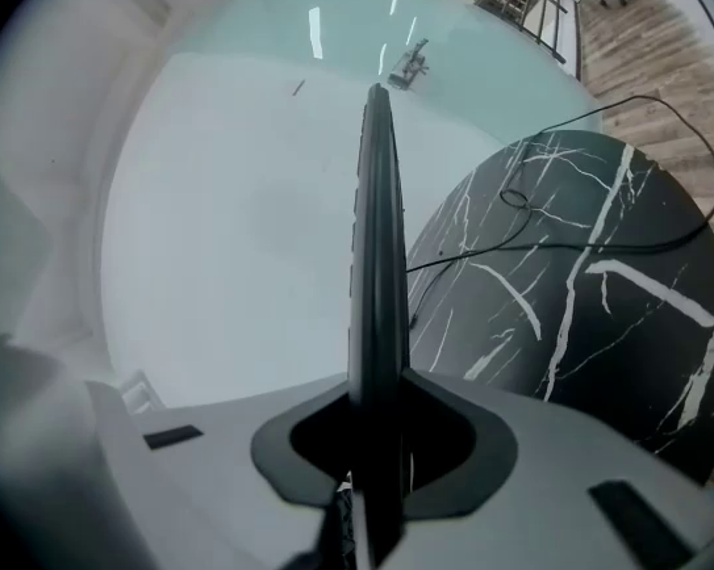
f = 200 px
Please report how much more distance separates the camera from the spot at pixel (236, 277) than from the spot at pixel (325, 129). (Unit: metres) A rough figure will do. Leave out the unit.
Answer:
0.15
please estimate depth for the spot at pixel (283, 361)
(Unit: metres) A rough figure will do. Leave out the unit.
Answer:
0.89
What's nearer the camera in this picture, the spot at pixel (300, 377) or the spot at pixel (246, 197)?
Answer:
spot at pixel (246, 197)
